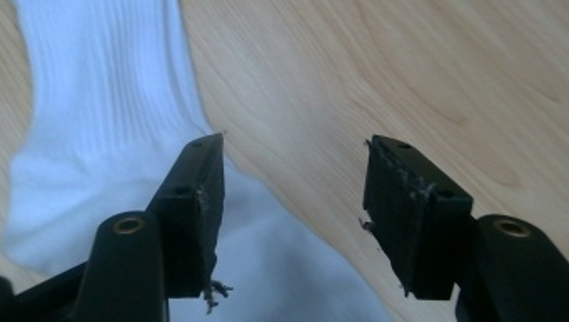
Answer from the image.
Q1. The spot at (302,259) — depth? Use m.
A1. 0.169

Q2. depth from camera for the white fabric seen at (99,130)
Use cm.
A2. 16.3

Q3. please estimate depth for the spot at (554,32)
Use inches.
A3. 9.5

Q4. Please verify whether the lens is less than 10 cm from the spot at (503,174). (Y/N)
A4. N

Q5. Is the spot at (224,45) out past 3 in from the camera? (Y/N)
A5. Y

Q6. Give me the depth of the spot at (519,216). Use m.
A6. 0.199

